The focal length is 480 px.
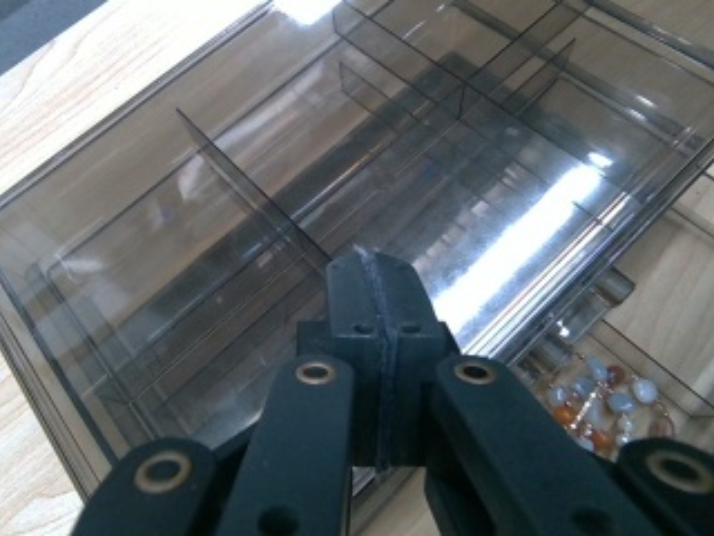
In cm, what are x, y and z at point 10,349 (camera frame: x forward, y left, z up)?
(11.7, 9.0, -2.1)

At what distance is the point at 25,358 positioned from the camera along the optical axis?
0.380 ft

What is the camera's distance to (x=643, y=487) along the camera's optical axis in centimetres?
5.5

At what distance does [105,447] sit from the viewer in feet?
0.353

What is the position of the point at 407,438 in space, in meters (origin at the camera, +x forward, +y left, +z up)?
(0.084, -0.008, -0.029)

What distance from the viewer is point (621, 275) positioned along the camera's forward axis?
0.423 ft

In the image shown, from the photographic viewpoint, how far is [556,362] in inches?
4.94

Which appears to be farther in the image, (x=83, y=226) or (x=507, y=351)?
(x=83, y=226)

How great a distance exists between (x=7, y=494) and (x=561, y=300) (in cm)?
23.5

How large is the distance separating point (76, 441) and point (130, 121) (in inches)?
3.85

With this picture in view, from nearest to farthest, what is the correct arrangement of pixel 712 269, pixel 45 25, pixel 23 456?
pixel 23 456 < pixel 712 269 < pixel 45 25

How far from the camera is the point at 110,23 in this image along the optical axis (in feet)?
0.991

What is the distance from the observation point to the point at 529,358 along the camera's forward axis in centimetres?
12.6

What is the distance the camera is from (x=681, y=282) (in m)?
0.225

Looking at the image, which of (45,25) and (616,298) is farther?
(45,25)

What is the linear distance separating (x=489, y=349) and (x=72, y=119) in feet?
0.921
